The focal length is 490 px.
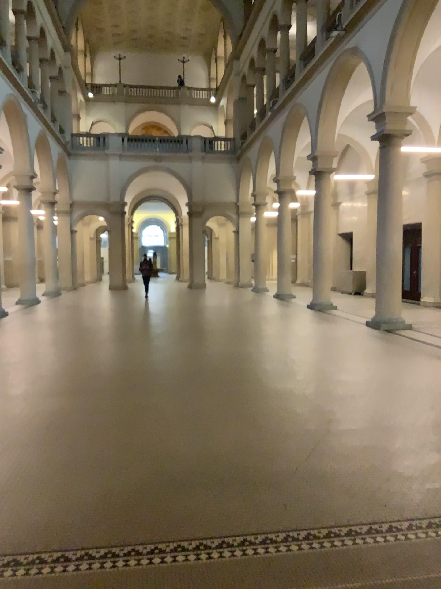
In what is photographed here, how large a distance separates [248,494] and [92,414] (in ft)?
6.91

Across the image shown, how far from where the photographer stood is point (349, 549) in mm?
2615

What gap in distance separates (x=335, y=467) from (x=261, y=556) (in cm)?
123

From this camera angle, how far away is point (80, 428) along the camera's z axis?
440 cm

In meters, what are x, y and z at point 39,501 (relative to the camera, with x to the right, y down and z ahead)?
(-1.15, 1.36, 3.13)

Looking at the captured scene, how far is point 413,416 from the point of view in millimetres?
4625

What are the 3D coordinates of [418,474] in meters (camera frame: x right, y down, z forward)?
(1.41, 1.32, 3.50)

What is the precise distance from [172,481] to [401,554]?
5.02ft

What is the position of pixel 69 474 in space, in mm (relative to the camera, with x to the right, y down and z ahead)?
(-1075, 1325, 3510)

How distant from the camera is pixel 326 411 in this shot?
4.78 metres

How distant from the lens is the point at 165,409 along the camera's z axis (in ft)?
16.0

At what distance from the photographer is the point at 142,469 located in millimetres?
3588

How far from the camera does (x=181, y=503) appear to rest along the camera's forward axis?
122 inches

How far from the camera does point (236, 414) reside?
474cm

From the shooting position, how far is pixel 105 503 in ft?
10.2
